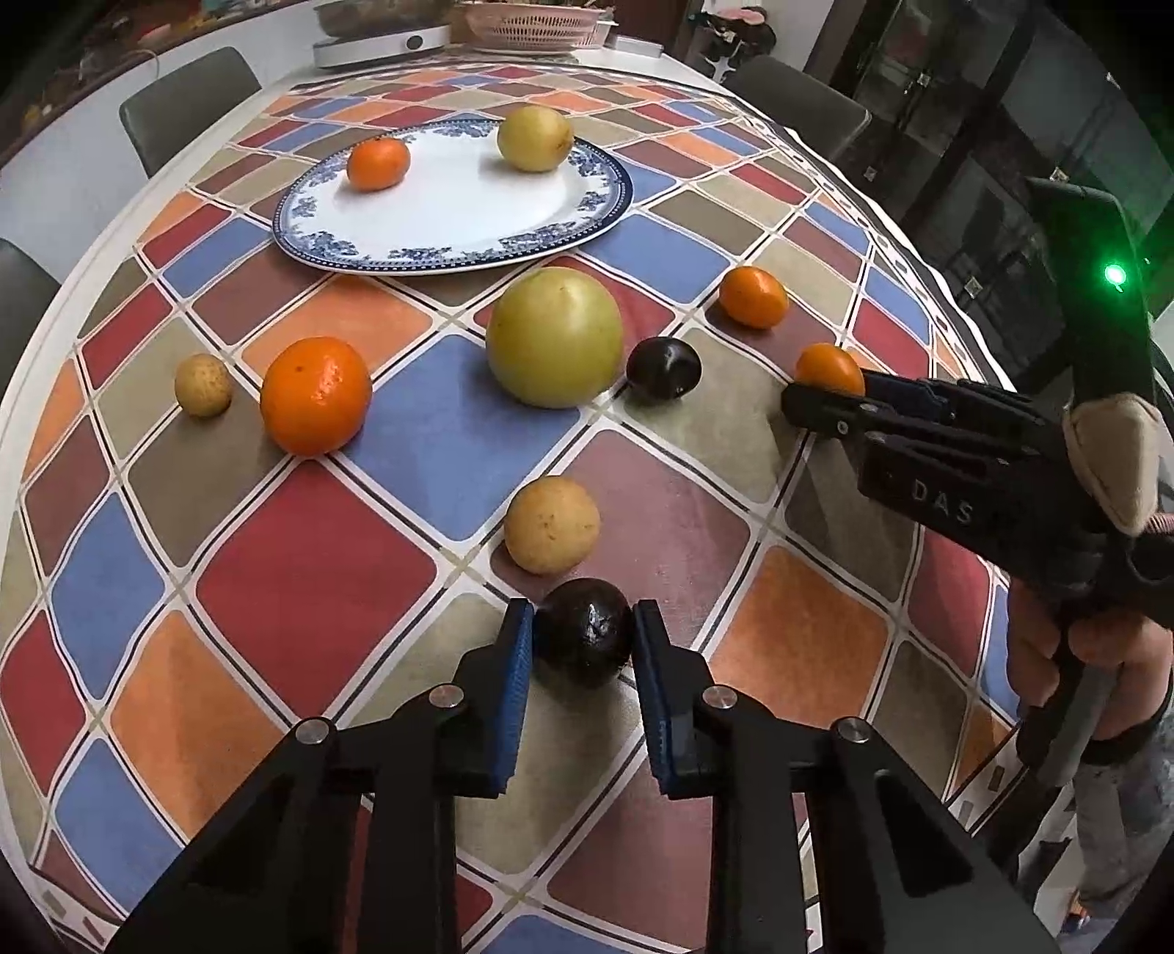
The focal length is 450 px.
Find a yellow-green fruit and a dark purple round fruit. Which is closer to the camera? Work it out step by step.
Yellow-green fruit: at (556, 329), depth ≈ 13.2 cm
Dark purple round fruit: at (585, 624), depth ≈ 10.6 cm
Comparison: 10.6 < 13.2
Closer to the camera: dark purple round fruit
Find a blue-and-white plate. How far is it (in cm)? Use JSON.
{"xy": [462, 210], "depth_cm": 20.6}
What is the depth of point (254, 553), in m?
0.12
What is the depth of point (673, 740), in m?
0.07
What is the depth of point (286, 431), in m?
0.12
